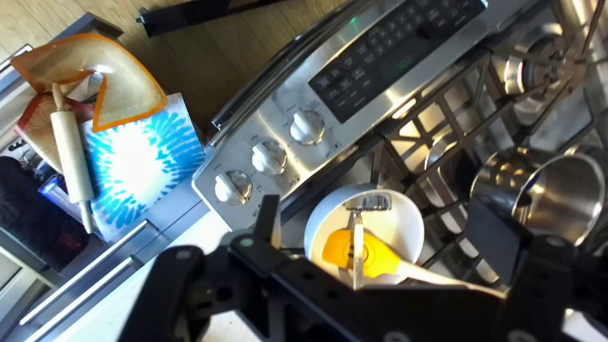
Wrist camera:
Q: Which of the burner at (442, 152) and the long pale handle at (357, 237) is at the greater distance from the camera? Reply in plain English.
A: The more distant is the burner.
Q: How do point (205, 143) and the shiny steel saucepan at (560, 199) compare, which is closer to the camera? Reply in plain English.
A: Looks like the shiny steel saucepan at (560, 199).
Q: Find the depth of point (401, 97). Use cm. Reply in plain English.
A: Its depth is about 53.3 cm.
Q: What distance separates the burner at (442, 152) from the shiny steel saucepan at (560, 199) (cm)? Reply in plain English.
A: Somewhere around 21.2 cm.
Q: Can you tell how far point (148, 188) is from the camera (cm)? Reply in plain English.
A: Somewhere near 107.7 cm.
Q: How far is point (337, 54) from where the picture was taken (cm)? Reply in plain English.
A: The camera is 52.0 cm from point (337, 54).
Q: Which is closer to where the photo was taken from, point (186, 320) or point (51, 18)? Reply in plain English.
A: Point (186, 320) sits closer.
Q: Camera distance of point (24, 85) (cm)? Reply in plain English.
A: It's about 93.8 cm away.
